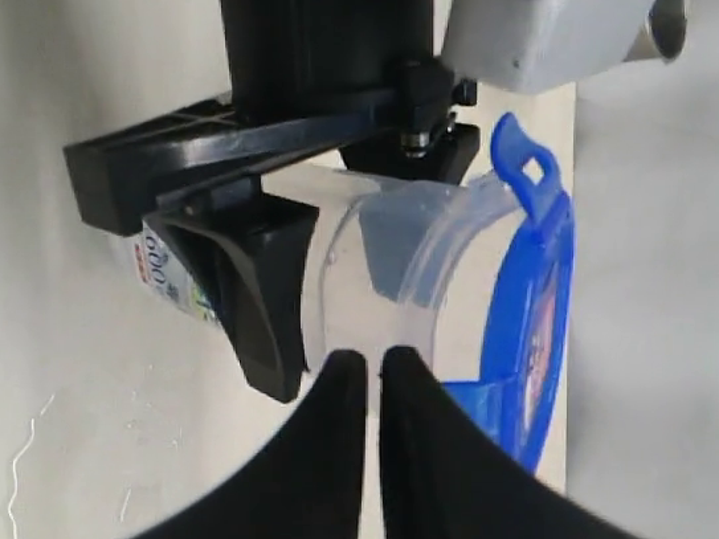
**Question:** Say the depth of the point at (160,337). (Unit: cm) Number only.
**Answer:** 31.8

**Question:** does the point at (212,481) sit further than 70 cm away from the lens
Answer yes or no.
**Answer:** No

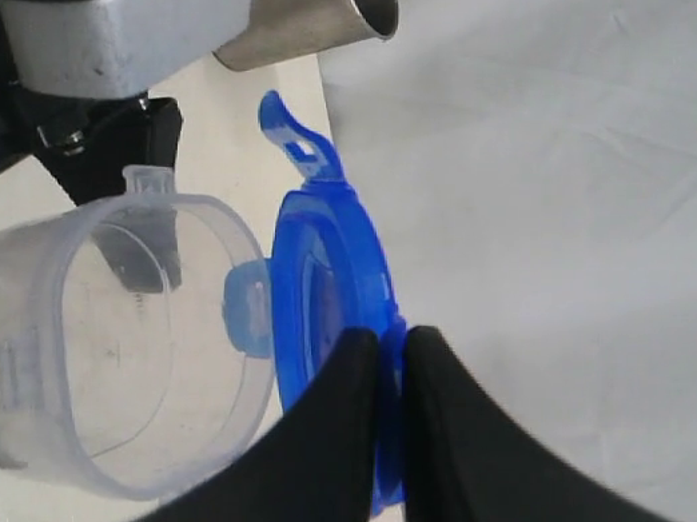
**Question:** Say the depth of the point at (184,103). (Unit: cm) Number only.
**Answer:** 46.0

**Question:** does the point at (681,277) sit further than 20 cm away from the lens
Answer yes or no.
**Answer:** Yes

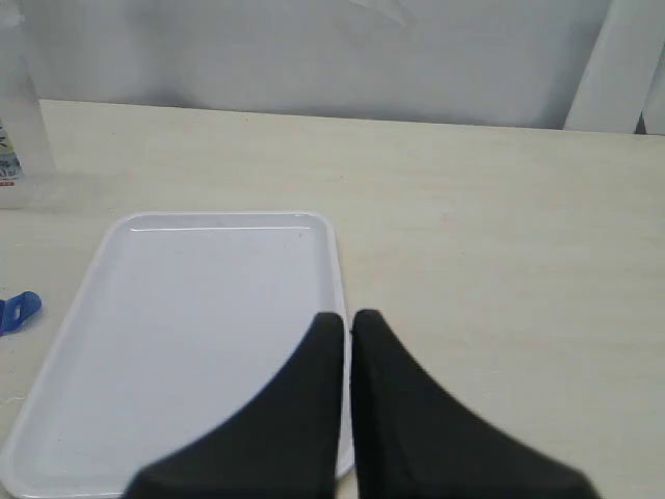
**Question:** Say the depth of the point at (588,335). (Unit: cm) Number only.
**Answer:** 37.6

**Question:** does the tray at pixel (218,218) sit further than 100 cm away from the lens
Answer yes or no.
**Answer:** No

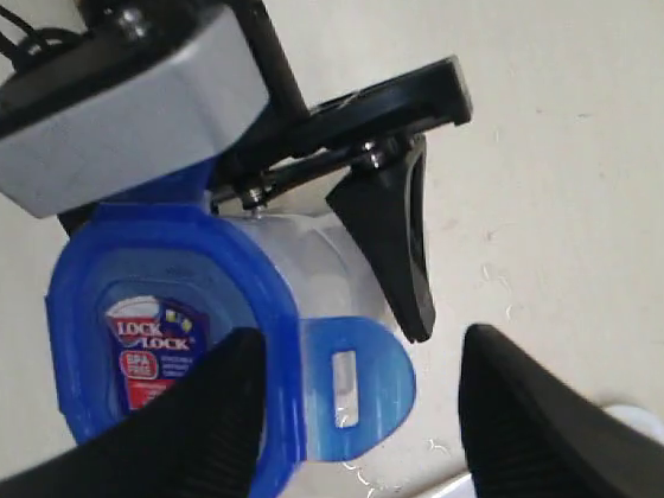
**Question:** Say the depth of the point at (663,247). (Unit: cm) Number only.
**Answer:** 34.5

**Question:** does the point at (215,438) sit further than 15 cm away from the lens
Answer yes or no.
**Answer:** No

